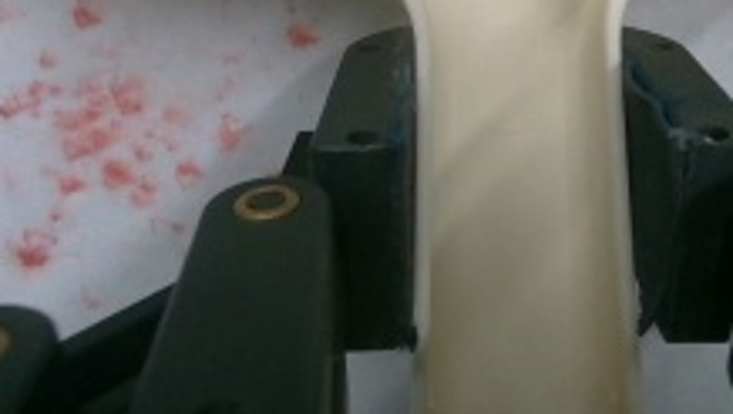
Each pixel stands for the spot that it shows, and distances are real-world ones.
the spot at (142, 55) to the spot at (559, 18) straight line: 6.3 centimetres
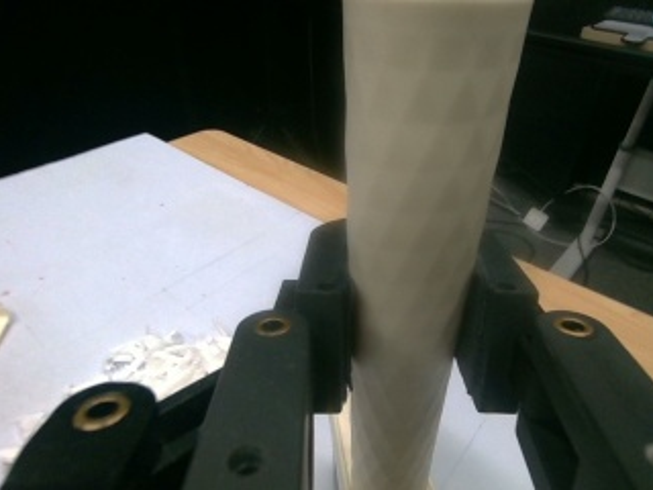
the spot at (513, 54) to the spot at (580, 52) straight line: 99.0 centimetres
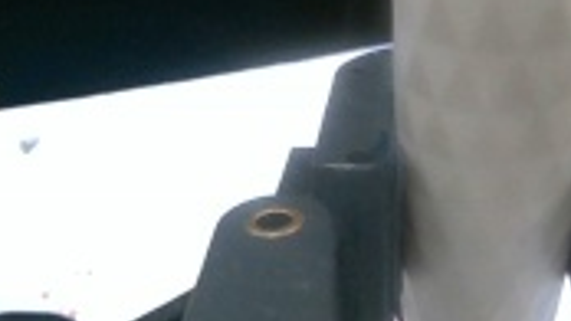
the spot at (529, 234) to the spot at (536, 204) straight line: 0.4 centimetres
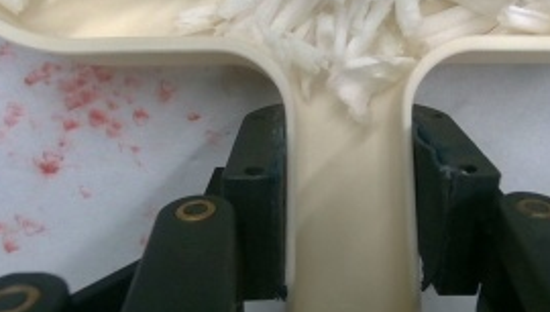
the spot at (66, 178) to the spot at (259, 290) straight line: 6.4 centimetres
